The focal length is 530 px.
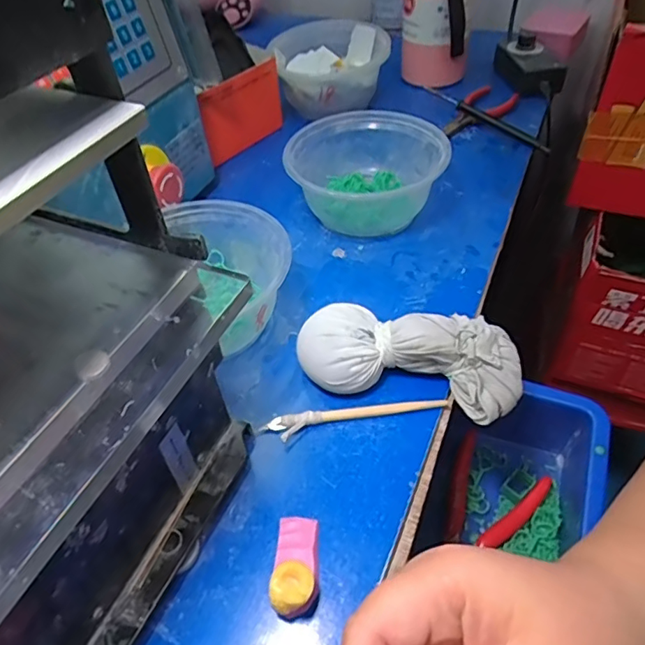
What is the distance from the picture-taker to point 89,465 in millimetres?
150

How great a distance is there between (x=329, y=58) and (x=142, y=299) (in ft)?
1.622

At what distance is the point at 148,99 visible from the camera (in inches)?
15.74

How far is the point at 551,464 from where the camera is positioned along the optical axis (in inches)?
17.67

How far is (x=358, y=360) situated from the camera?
1.070 ft

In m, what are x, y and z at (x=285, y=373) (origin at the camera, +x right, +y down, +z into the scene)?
(-0.025, 0.035, 0.360)

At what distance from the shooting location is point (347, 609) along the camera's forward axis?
262 millimetres

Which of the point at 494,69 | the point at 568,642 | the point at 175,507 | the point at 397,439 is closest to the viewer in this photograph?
the point at 568,642

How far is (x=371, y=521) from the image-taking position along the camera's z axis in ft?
0.943

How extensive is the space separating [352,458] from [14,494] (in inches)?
7.91

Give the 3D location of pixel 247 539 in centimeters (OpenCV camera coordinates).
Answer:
(-4.1, 11.8, 28.6)

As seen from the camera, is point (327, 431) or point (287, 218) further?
point (287, 218)

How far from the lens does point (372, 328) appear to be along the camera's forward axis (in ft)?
1.117

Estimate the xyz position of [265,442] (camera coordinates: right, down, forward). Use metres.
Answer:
(-0.035, 0.075, 0.328)

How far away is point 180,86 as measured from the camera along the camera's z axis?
0.424 m

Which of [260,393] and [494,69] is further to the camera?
[494,69]

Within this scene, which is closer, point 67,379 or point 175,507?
point 67,379

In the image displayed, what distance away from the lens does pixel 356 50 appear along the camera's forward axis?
605 millimetres

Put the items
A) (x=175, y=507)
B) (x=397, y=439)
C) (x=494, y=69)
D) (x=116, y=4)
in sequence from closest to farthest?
(x=175, y=507) → (x=397, y=439) → (x=116, y=4) → (x=494, y=69)

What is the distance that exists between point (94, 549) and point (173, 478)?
2.06 inches

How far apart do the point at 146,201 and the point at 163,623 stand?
205 millimetres

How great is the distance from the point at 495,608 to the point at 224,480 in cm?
16.7

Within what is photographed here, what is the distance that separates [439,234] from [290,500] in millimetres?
258
